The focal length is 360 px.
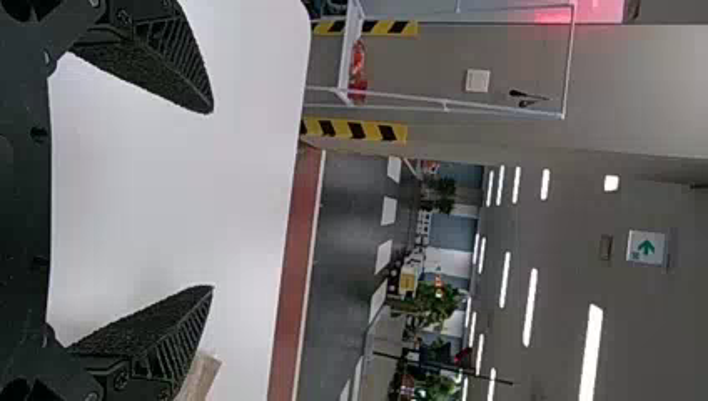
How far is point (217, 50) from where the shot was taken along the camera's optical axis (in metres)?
0.383

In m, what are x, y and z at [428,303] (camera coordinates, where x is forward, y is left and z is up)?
(9.247, -1.898, -2.670)

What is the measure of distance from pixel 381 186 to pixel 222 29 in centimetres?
614.1

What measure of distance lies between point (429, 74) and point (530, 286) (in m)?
5.444

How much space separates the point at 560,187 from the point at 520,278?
2469 mm

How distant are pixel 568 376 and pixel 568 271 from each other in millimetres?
1260

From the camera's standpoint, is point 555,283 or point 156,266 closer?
point 156,266

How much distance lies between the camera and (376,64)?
2.209m

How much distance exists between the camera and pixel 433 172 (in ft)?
48.213

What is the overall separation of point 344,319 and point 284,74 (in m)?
4.577

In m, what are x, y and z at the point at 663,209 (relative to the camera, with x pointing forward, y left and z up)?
(2.771, -2.398, -0.083)

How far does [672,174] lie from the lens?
2.178 metres

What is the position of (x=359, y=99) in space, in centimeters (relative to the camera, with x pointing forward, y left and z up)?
(204.7, -3.2, 56.3)

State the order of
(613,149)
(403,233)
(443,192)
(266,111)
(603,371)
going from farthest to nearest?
(443,192)
(403,233)
(603,371)
(613,149)
(266,111)

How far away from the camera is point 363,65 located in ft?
7.289

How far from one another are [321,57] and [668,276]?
115.53 inches

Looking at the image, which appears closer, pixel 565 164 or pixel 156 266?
pixel 156 266

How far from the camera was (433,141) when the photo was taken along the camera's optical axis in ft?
6.983

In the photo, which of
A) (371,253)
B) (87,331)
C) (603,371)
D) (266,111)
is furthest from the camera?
(371,253)

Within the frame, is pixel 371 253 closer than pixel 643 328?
No

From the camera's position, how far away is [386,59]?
219.5 centimetres

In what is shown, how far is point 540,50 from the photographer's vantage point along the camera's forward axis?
198.0 cm

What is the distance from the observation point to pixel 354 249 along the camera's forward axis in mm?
4916
